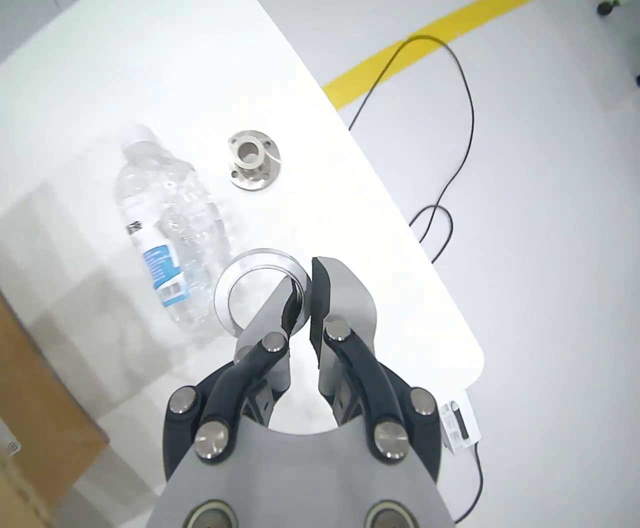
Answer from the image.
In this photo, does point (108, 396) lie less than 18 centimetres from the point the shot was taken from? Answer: No
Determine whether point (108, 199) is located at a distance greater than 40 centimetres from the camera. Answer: No
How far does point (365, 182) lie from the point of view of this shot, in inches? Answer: 9.8
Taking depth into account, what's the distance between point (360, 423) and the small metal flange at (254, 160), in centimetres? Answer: 23.1
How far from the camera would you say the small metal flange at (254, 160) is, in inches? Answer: 9.1
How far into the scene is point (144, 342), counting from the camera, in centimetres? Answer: 24.7
